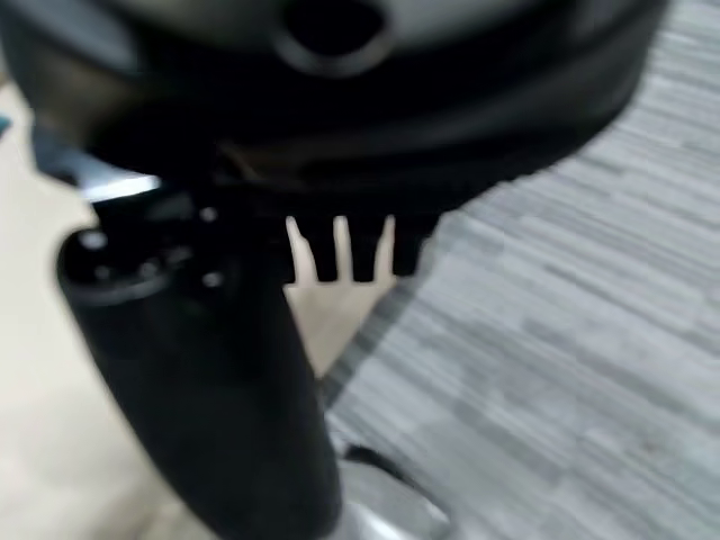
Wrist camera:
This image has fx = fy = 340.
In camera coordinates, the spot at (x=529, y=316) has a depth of 67cm.
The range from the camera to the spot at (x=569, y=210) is 75cm.
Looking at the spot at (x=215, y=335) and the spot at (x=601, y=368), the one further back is the spot at (x=601, y=368).
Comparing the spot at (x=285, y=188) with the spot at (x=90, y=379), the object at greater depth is the spot at (x=90, y=379).
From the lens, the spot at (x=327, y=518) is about 13cm away.
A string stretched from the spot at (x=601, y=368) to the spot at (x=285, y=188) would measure 72cm.
